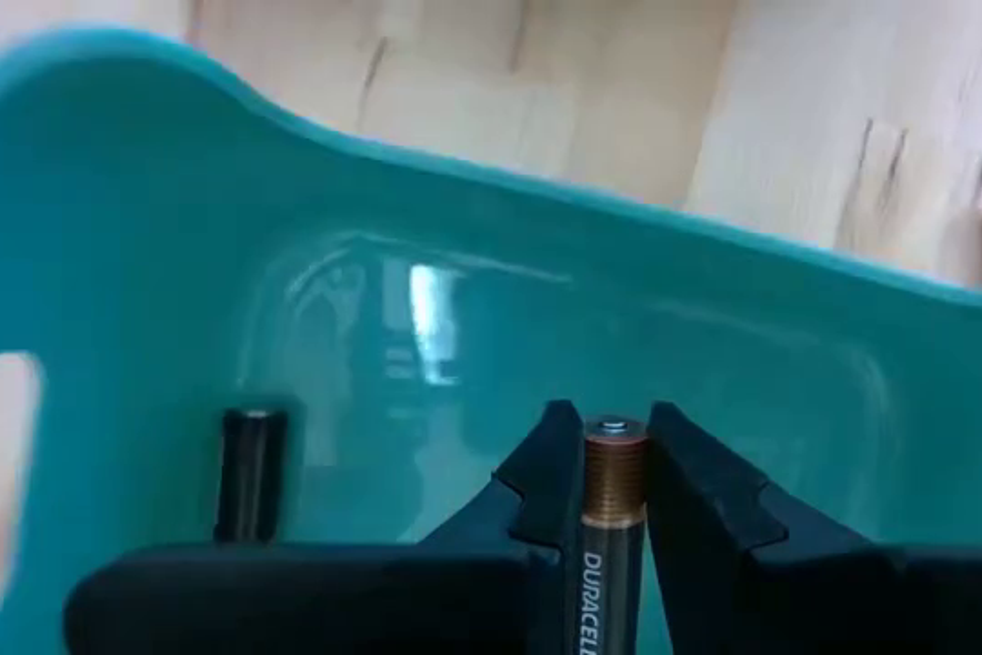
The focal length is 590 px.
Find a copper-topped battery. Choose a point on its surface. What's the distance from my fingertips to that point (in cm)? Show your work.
Where the fingertips would meet: pixel (616, 436), depth ≈ 11.0 cm
Copper-topped battery: pixel (615, 435), depth ≈ 9.4 cm
Ahead = object depth − fingertip depth = 9.4 − 11.0 = -1.6 cm
Right of the fingertips ≈ -0.2 cm
Down from the fingertips ≈ -0.3 cm
Distance = √(ahead² + right² + down²) = √((-1.6)² + (-0.2)² + (-0.3)²) = 1.6 cm
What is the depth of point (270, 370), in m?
0.147
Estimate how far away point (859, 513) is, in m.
0.169
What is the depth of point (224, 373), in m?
0.144
